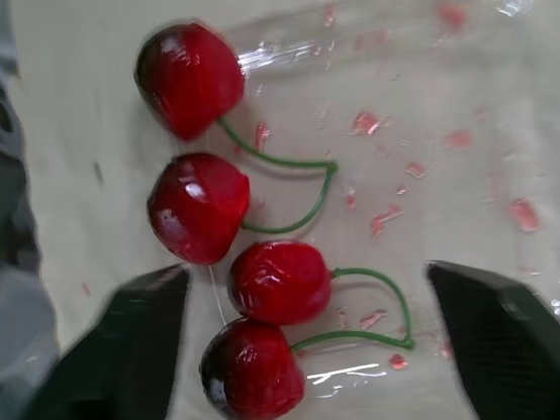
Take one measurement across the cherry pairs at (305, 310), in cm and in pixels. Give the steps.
Actual size ≈ 6.5 cm
Edges: (201, 363), (379, 273)
Size in the image = √((379 - 201)² + (363 - 273)²) = 199 px
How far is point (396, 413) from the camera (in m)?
0.130
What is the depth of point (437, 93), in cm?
13.0
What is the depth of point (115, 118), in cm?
13.6
